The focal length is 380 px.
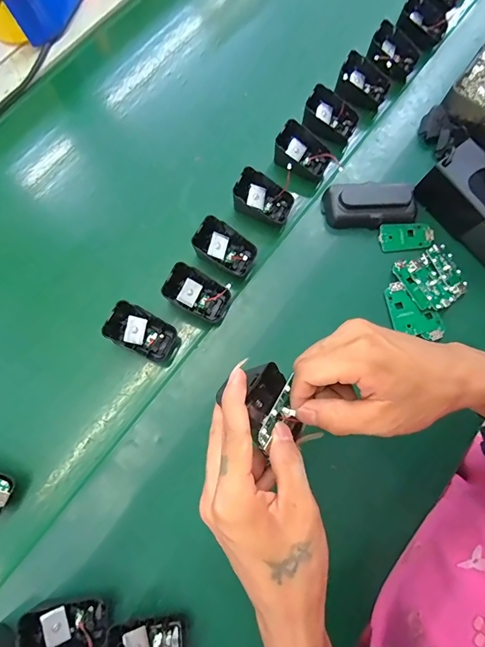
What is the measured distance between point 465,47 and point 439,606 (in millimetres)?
671

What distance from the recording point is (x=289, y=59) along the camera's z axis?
2.318 feet

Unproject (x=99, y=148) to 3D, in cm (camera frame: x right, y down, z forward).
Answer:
(-23.8, -29.0, 64.3)

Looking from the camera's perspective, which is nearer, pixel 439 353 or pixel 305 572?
pixel 305 572

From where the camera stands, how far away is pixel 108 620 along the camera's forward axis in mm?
324

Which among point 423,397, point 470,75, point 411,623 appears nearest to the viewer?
point 423,397

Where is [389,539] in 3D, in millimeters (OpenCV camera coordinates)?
(150, 221, 374)

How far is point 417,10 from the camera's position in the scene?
0.53m

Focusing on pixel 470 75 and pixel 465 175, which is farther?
pixel 470 75

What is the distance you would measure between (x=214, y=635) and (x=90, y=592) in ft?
0.41

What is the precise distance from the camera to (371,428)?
0.24 metres

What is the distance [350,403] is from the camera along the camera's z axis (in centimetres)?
24.6

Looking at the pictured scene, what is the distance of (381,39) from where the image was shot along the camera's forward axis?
50.5cm

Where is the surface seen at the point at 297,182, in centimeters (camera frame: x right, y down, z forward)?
(7.0, -17.7, 48.3)

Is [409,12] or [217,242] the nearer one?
[217,242]

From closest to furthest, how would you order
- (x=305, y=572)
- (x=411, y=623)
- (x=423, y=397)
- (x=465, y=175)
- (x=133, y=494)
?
(x=305, y=572)
(x=423, y=397)
(x=411, y=623)
(x=133, y=494)
(x=465, y=175)

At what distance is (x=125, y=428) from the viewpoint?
1.276ft

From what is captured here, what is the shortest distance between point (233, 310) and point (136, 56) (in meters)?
0.41

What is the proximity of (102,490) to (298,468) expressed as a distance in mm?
231

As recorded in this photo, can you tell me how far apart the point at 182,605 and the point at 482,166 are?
0.55 meters

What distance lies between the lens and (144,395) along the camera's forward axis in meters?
0.40

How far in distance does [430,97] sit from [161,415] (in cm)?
53.1

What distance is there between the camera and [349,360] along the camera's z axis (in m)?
0.23
